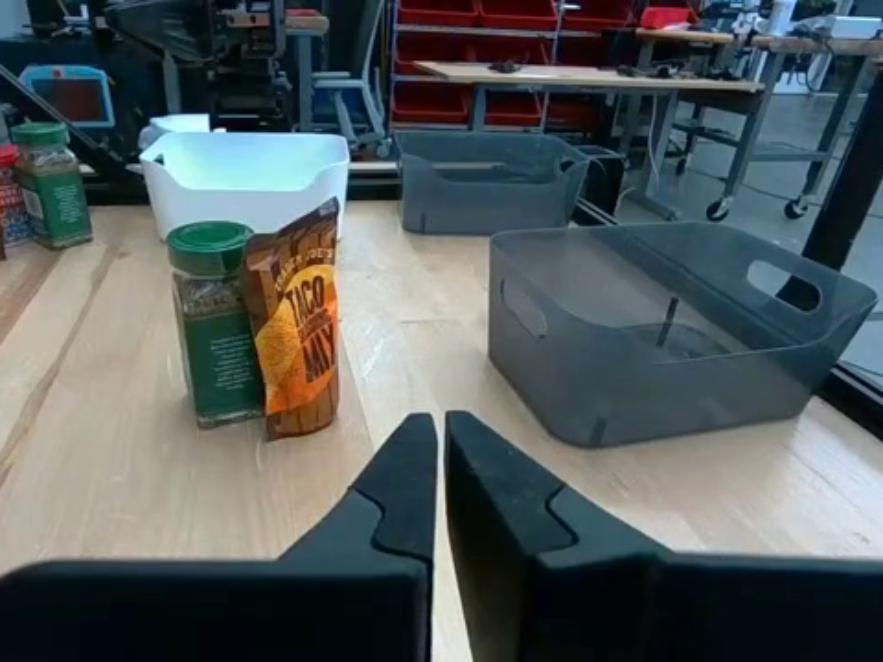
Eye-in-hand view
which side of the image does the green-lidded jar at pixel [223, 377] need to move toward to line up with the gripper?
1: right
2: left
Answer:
1
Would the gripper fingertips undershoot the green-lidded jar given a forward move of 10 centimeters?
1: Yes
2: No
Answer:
1
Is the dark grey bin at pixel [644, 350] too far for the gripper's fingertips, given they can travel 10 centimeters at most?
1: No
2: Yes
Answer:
2
